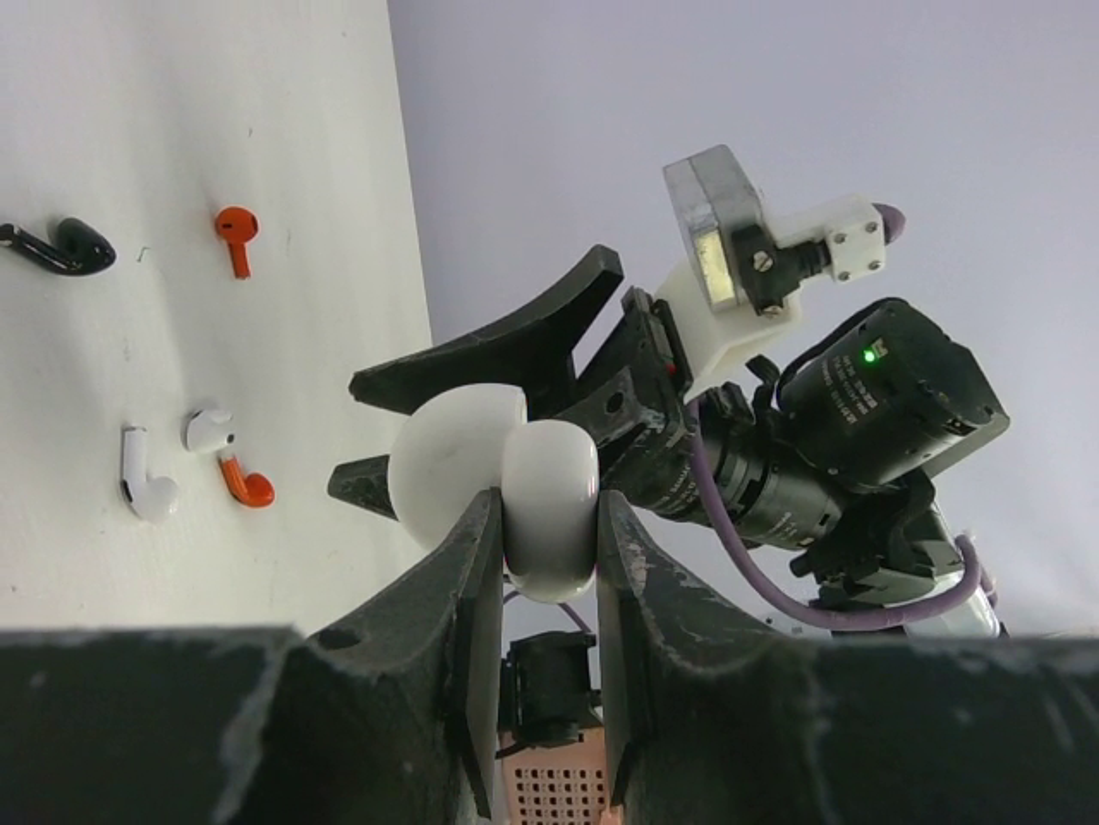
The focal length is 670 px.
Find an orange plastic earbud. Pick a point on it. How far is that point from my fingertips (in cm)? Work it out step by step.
Where the fingertips would meet: at (549, 497), depth ~ 14.9 cm
Orange plastic earbud: at (253, 490), depth ~ 28.6 cm
Forward = object depth - fingertip depth = 28.6 - 14.9 = 13.7 cm
Right of the fingertips ~ -12.9 cm
Down from the fingertips ~ 1.5 cm
Total distance = sqrt(forward**2 + right**2 + down**2) = sqrt(13.7**2 + (-12.9)**2 + 1.5**2) = 18.9 cm
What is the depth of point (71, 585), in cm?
18.6
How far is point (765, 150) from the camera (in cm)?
75.5
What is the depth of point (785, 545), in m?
0.30
